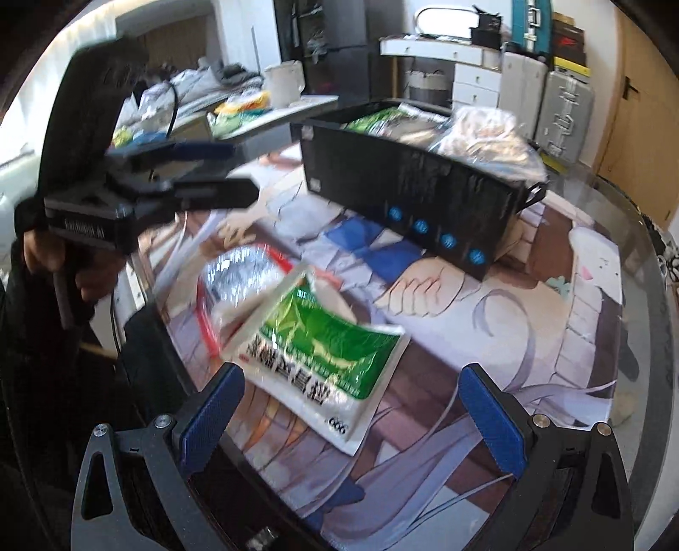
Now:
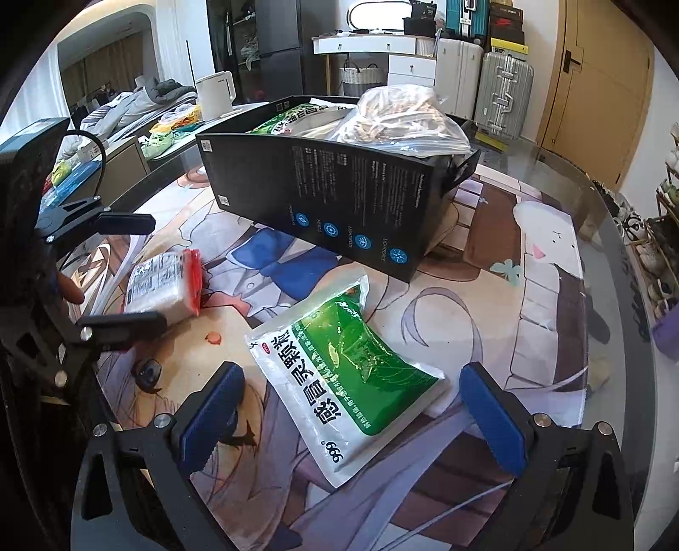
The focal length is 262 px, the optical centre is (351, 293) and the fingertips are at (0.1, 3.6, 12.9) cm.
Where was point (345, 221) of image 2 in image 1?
[436, 221]
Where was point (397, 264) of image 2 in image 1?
[473, 265]
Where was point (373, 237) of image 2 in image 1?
[458, 238]
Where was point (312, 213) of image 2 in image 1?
[405, 210]
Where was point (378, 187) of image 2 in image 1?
[471, 199]
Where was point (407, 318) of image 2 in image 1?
[478, 311]
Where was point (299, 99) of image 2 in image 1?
[388, 104]
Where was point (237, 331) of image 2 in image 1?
[331, 301]
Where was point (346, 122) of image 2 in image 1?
[445, 136]
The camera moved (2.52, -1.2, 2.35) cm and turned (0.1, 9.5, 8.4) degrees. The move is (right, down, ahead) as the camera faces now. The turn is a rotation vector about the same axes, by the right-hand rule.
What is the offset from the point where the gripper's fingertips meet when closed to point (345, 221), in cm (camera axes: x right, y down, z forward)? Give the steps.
Match in image 1: (436, 221)
Lens distortion: too large to triangulate
Depth by eye ≈ 14.7 cm
Right of the camera ≈ -0.4 cm
Down from the camera ≈ -4.2 cm
Offset = (right, down, depth) − fingertips = (-0.4, -4.2, 14.7) − (0.1, 3.6, 12.9) = (-0.5, -7.8, 1.8) cm
If I closed now, would that point be between the fingertips? no
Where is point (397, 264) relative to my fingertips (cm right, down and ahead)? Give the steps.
Match in image 1: (473, 265)
Lens distortion: too large to triangulate
Depth by eye ≈ 15.1 cm
Right of the camera = (x − centre x) × depth / focal length = (397 − 351) × 15.1 / 262 = 2.7 cm
Down from the camera = (y − centre y) × depth / focal length = (264 − 293) × 15.1 / 262 = -1.7 cm
Offset = (right, down, depth) − fingertips = (2.7, -1.7, 15.1) − (0.1, 3.6, 12.9) = (2.6, -5.3, 2.2) cm
If I closed now, would that point be between the fingertips? no
